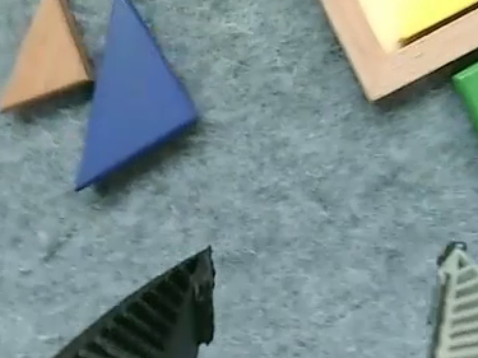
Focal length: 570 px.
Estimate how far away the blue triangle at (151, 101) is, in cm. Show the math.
Physical span ≈ 3.3 cm
Opposite edges: (94, 90), (196, 110)
Apparent span = √((196 − 94)² + (110 − 90)²) = 104 px
Depth = focal length × physical span ÷ apparent span = 570 × 3.3 ÷ 104 = 18.1 cm
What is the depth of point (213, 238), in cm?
19.7
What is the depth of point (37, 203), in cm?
20.3
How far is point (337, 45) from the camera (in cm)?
18.0
